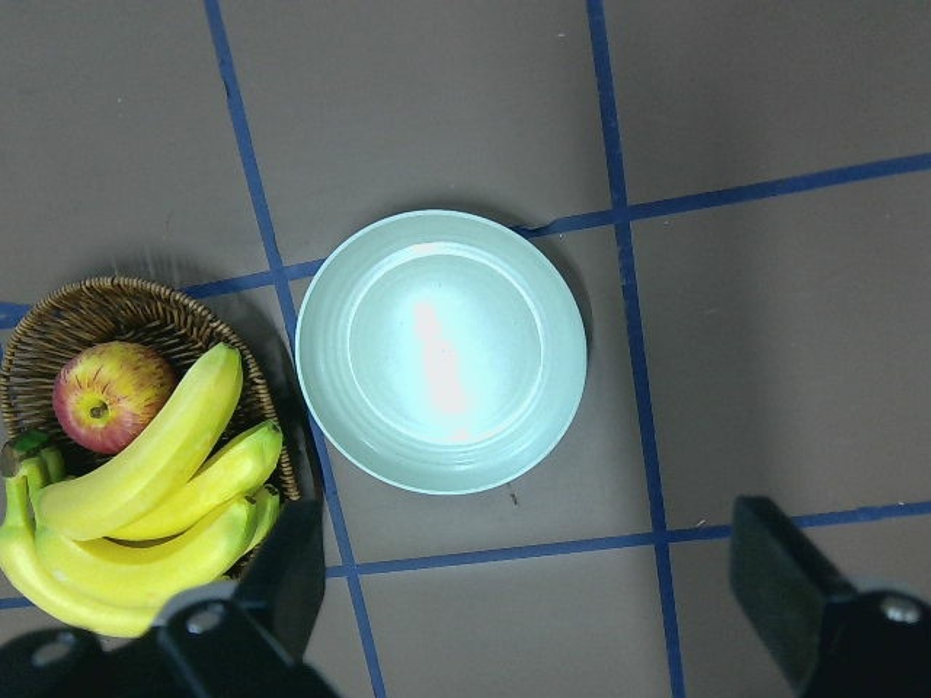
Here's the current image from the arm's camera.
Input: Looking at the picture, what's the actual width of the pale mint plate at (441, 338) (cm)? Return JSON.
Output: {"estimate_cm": 19.5}
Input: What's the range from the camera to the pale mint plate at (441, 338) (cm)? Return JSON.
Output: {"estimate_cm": 46.9}
